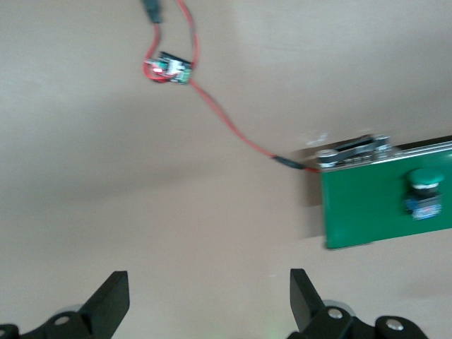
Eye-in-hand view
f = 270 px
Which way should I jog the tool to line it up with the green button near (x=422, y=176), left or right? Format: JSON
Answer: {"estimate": "right"}
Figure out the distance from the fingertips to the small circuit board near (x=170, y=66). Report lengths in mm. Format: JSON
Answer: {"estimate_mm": 338}
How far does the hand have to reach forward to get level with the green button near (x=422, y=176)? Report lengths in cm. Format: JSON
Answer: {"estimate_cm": 26.7}
